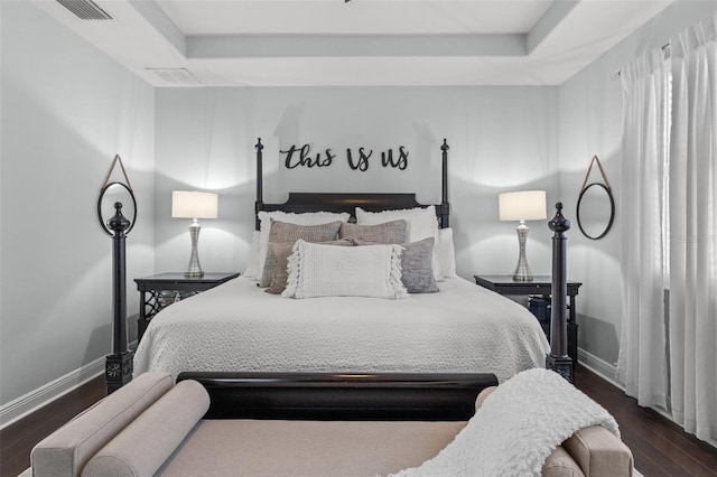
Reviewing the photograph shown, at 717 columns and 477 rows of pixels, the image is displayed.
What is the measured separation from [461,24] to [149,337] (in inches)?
120

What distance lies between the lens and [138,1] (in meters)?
2.96

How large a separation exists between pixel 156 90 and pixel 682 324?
4.57 meters

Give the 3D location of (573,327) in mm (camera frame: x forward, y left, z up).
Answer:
(3736, -1713, -711)

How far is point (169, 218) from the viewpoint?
4465mm

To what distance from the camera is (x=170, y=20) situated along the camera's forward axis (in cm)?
348

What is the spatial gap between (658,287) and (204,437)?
2751 millimetres

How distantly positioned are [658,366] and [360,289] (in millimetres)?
1897

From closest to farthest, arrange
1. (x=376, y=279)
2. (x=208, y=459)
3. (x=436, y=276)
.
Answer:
1. (x=208, y=459)
2. (x=376, y=279)
3. (x=436, y=276)

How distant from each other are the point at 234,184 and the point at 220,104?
759mm

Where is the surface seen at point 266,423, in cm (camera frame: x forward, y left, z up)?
(168, 33, -66)

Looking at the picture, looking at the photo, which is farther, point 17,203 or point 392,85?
point 392,85

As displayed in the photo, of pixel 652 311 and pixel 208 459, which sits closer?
pixel 208 459

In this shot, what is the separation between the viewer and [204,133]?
14.5 ft

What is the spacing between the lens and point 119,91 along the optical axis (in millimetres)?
3883

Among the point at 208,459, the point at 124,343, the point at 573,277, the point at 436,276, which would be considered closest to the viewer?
the point at 208,459

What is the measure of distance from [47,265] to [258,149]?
6.22ft

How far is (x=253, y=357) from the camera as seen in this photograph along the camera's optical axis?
2.10 m

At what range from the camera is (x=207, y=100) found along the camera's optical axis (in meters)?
4.41

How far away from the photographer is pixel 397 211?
12.9 feet

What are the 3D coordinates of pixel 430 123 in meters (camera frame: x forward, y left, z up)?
(4.39, -0.68, 1.08)

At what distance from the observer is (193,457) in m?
1.40
